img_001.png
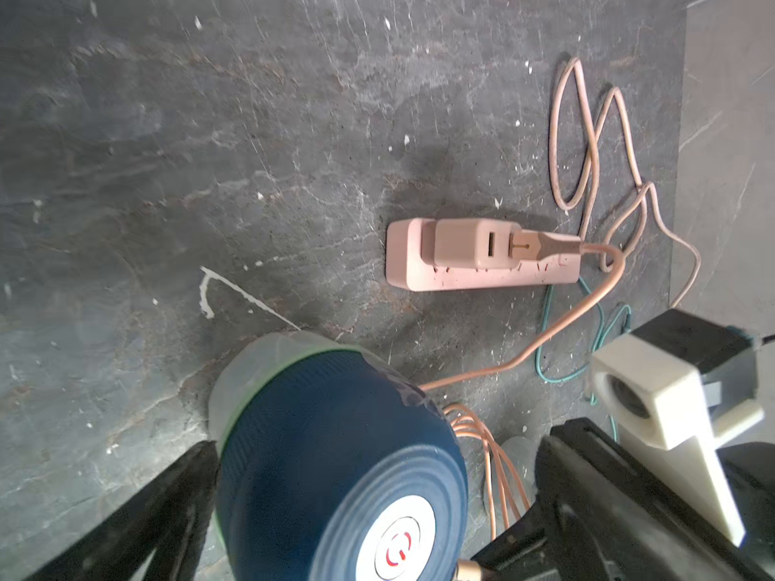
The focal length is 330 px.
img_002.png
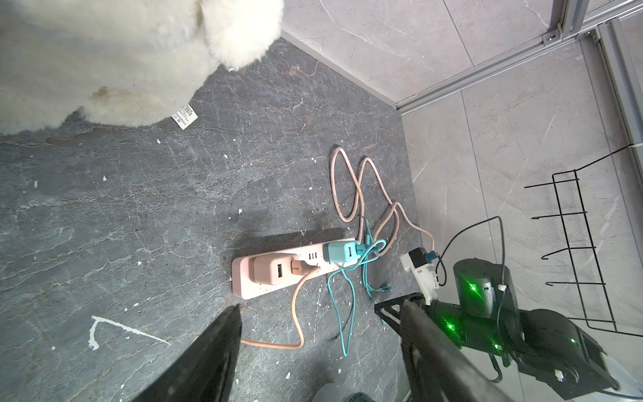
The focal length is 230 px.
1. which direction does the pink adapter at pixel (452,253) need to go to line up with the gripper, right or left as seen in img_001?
Left
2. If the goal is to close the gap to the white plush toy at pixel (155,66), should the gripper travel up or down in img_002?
Up
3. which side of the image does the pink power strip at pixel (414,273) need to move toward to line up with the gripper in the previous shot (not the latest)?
Left
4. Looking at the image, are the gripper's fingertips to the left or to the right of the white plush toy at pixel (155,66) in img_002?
Right
